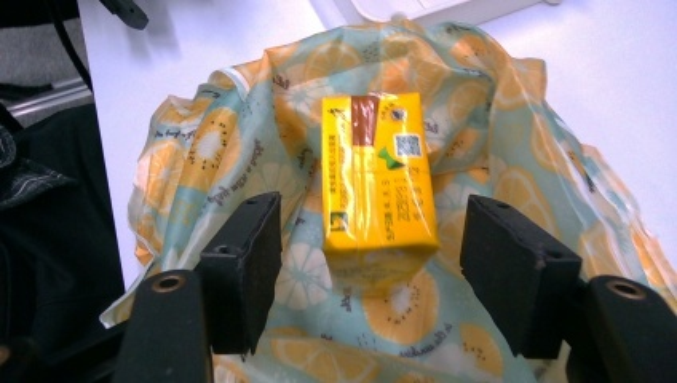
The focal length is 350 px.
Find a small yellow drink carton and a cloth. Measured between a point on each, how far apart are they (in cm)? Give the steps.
Small yellow drink carton: pixel (382, 243), depth ≈ 11.6 cm
Cloth: pixel (232, 149), depth ≈ 16.3 cm
Gap across the image ≈ 7.4 cm
Depth gap = 16.3 − 11.6 = 4.7 cm
Straight-line distance = √(gap across the image² + depth gap²) = √(7.4² + 4.7²) = 8.8 cm
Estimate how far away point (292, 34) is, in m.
0.304
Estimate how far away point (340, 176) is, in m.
0.125
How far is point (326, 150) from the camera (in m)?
0.129
